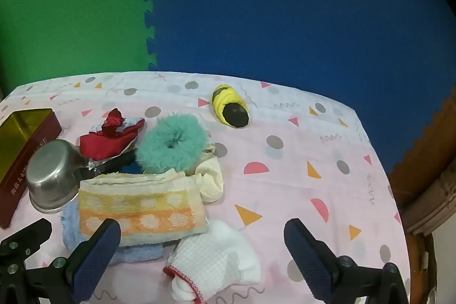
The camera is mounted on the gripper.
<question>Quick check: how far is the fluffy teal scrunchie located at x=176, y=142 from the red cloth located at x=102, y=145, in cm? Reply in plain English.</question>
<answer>In the real scene, the fluffy teal scrunchie located at x=176, y=142 and the red cloth located at x=102, y=145 are separated by 10.6 cm, point to point.</answer>
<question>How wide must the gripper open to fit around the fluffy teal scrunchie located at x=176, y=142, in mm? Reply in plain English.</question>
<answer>A gripper closing on the fluffy teal scrunchie located at x=176, y=142 needs an opening of about 83 mm.</answer>
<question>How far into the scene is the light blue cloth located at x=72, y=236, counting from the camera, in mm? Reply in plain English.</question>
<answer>From where the picture was taken, the light blue cloth located at x=72, y=236 is about 160 mm away.</answer>
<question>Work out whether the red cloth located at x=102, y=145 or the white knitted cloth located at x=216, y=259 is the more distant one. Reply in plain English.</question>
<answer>Of the two, the red cloth located at x=102, y=145 and the white knitted cloth located at x=216, y=259, the farther is the red cloth.</answer>
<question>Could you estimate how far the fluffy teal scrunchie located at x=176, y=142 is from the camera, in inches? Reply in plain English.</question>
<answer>The fluffy teal scrunchie located at x=176, y=142 appears at a camera distance of 9.0 in.</answer>
